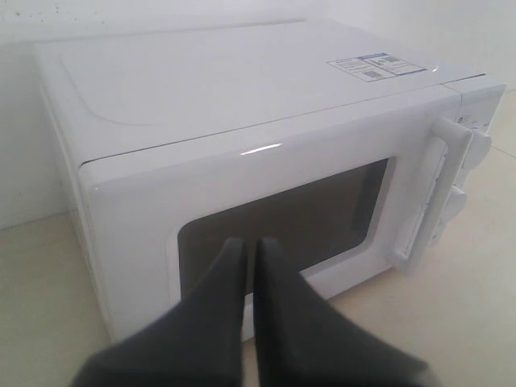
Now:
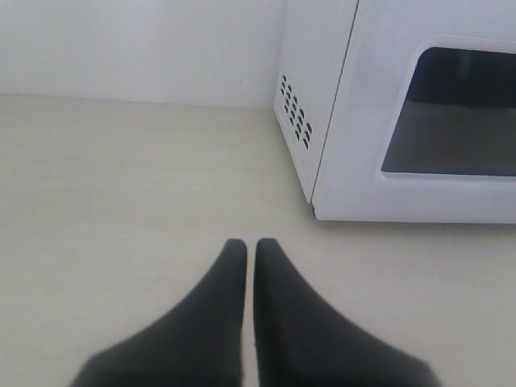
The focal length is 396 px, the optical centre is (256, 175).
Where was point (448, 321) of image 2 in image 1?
out of view
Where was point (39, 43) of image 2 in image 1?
out of view
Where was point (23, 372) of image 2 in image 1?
out of view
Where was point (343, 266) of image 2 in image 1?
out of view
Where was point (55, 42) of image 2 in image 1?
out of view
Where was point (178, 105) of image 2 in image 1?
out of view
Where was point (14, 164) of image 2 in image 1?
out of view
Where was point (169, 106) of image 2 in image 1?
out of view
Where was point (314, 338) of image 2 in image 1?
on the gripper
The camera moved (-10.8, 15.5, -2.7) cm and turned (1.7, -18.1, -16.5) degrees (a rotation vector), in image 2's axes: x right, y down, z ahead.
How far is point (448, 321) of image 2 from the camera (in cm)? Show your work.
In image 1: out of view, so can't triangulate
Depth by eye ≈ 32.8 cm
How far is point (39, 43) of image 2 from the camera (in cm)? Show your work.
In image 1: out of view, so can't triangulate
Depth by eye ≈ 54.0 cm
